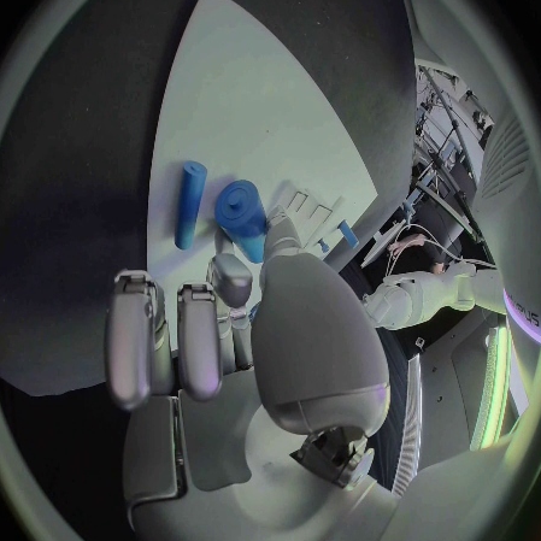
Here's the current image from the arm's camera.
Estimate the real-world distance between the blue cylinder seen at column 241, row 210 and the spot at column 304, row 197. I need it in cm. Return JSON. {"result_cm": 7.0}
am i right that the spot at column 178, row 262 is further from camera than the spot at column 217, row 216
Return JSON. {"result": true}
Estimate the distance between the camera and the spot at column 156, row 216. I need it in cm. Return JSON. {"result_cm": 9.1}
